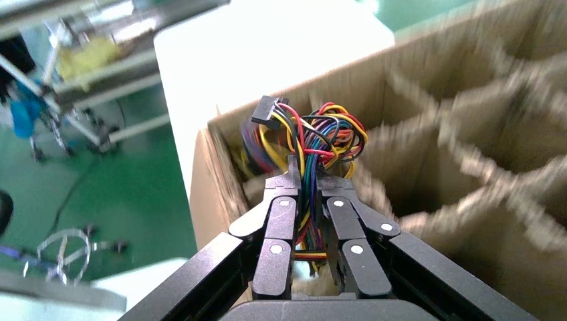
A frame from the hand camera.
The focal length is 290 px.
closer to viewer the surface at 156,136 vs the surface at 525,277:
surface at 525,277
depth to the surface at 71,67 (m):
1.48
viewer distance to the surface at 185,272 (m):
0.08
range to the surface at 75,211 (m):
1.65
depth at the surface at 123,41 (m):
1.66
the surface at 295,100 depth (m):
0.30
the surface at 185,272 / the surface at 71,67 distance (m):
1.84
